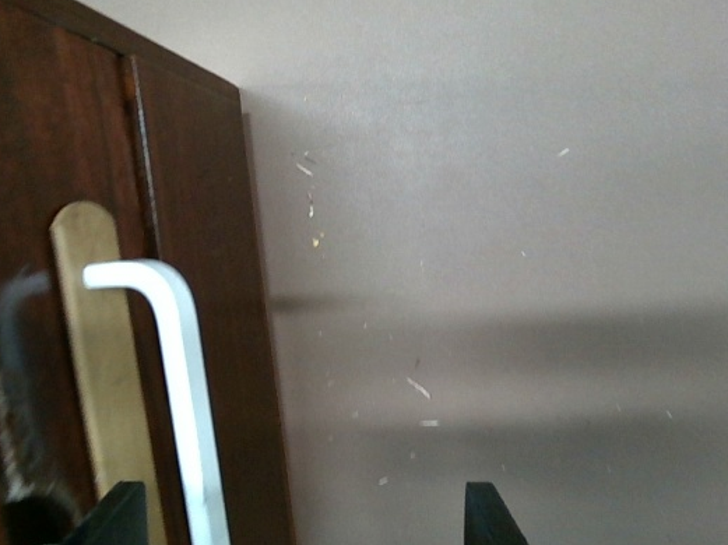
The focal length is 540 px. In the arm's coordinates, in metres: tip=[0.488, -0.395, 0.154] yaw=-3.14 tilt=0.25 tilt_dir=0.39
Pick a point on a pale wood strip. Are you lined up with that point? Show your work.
Pale wood strip: pixel (101, 373)
Where the gripper would land: (387, 352)
Offset right in the image ≈ -0.066 m
Offset up in the image ≈ 0.037 m (measured parallel to the ground, though from here the point appears below the landing spot)
Image right, in the arm's axes = (cos(yaw), sin(yaw)) = (cos(-3.14), sin(-3.14)) = (-1.000, -0.002)
Image up, in the arm's axes = (-sin(yaw), cos(yaw)) = (0.002, -1.000)
Move = offset right * image right + offset up * image up = -0.066 * (-1.000, -0.002) + 0.037 * (0.002, -1.000) = (0.066, -0.037) m
Target = tip + move = (0.488, -0.395) + (0.066, -0.037) = (0.554, -0.432) m
Distance to move = sqrt(0.066^2 + (-0.037)^2) = 0.076 m
Lined up (within 0.02 m)? 0.076 >= 0.02, so no
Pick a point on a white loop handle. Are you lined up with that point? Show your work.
White loop handle: pixel (190, 432)
Where the gripper would land: (387, 352)
Offset right in the image ≈ -0.039 m
Offset up in the image ≈ 0.017 m (measured parallel to the ground, though from here the point appears below the landing spot)
Image right, in the arm's axes = (cos(yaw), sin(yaw)) = (cos(-3.14), sin(-3.14)) = (-1.000, -0.002)
Image up, in the arm's axes = (-sin(yaw), cos(yaw)) = (0.002, -1.000)
Move = offset right * image right + offset up * image up = -0.039 * (-1.000, -0.002) + 0.017 * (0.002, -1.000) = (0.039, -0.017) m
Target = tip + move = (0.488, -0.395) + (0.039, -0.017) = (0.527, -0.412) m
Distance to move = sqrt(0.039^2 + (-0.017)^2) = 0.043 m
Lined up (within 0.02 m)? 0.043 >= 0.02, so no
